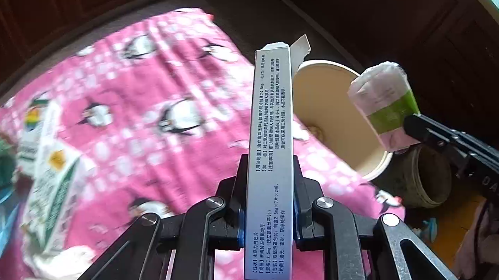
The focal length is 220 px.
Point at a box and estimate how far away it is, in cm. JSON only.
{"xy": [268, 255], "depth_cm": 6.7}
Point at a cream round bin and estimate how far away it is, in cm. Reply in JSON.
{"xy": [323, 106], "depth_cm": 58.0}
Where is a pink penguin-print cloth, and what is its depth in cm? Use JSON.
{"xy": [156, 100], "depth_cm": 23.6}
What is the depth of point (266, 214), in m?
0.074
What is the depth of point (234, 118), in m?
0.246
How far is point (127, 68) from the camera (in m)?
0.247
